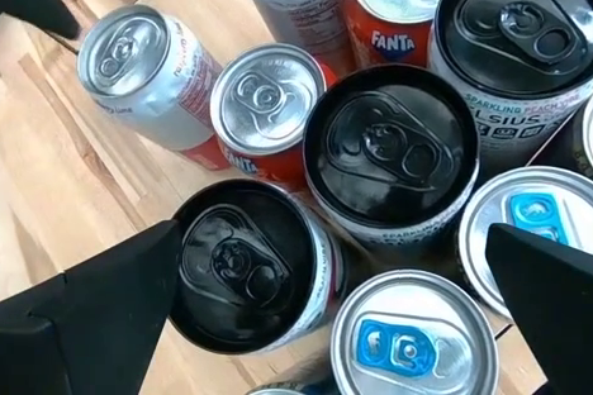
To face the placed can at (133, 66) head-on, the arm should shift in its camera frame up.
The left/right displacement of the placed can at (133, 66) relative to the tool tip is 0.099 m left.
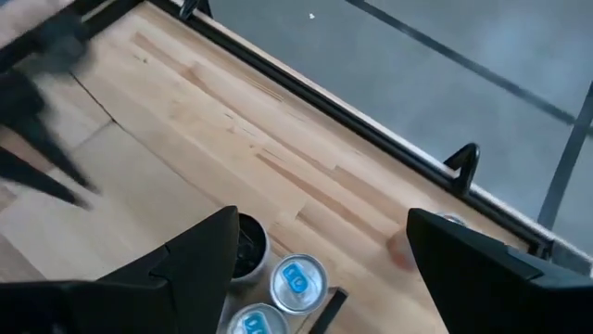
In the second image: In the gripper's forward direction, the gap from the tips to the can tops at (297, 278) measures 0.117 m.
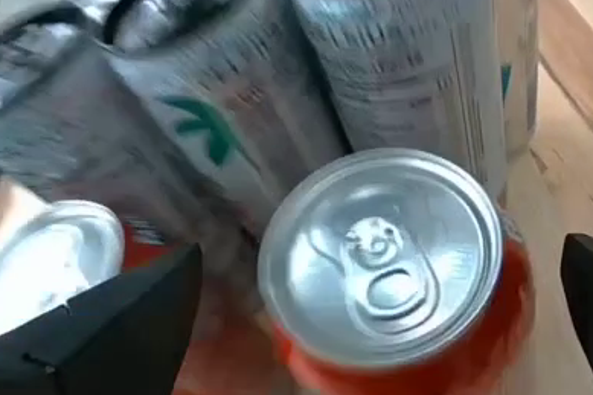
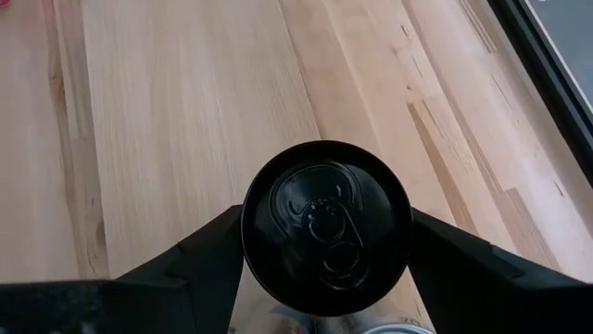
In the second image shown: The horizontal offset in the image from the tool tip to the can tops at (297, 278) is 0.015 m left.
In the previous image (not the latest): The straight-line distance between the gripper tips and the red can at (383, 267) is 0.004 m.
